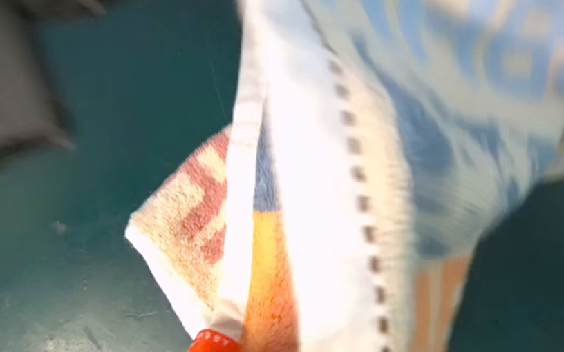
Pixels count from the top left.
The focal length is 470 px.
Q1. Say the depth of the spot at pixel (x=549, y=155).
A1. 17.6 centimetres.

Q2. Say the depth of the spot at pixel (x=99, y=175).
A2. 24.2 centimetres.

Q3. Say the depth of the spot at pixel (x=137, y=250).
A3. 23.2 centimetres.

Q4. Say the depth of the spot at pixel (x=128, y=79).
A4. 24.8 centimetres.

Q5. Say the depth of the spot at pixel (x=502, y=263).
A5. 20.0 centimetres.

